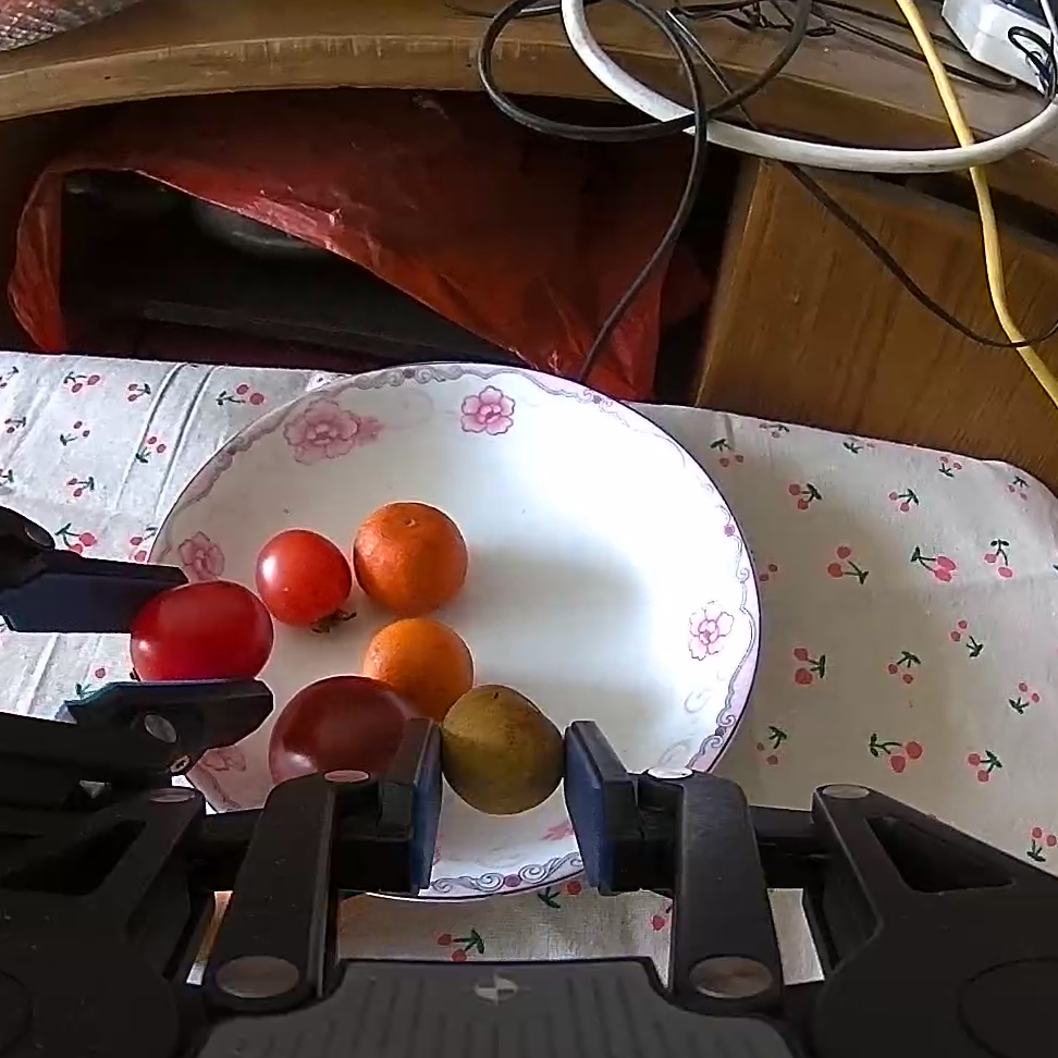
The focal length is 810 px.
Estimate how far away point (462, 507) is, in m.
0.281
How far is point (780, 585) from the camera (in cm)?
26.7
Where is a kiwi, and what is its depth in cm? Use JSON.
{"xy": [503, 749], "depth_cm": 14.6}
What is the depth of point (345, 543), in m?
0.269
